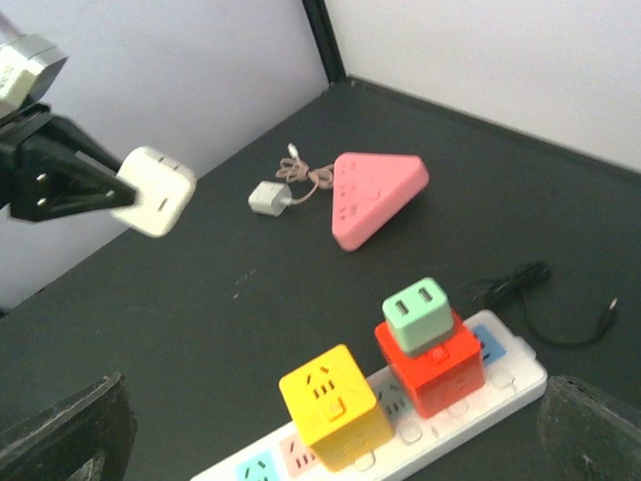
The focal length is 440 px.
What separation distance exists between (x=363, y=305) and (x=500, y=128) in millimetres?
320

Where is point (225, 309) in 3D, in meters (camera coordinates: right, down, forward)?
(-0.113, 0.082, 0.528)

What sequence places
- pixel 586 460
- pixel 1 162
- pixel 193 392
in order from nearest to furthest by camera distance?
pixel 586 460
pixel 1 162
pixel 193 392

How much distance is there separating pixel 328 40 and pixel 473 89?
0.32m

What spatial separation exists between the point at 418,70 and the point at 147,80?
42.7cm

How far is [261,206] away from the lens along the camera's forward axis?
2.005 feet

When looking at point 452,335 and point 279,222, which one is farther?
point 279,222

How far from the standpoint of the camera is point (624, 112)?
0.47 metres

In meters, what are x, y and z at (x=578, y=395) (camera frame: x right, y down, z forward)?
(0.047, 0.028, 0.079)

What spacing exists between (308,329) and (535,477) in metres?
0.24

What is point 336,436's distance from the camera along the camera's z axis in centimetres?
30.4

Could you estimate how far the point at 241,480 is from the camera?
1.167 ft

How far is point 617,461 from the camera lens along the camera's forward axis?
0.07 metres

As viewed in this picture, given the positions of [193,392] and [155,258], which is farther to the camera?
[155,258]

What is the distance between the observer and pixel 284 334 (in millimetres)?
478

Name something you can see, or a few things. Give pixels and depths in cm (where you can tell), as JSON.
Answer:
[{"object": "small white adapter", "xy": [268, 198], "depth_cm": 60.3}, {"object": "thin black cable", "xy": [526, 276]}]

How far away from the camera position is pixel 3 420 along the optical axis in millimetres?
519

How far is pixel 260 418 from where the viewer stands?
0.42 metres
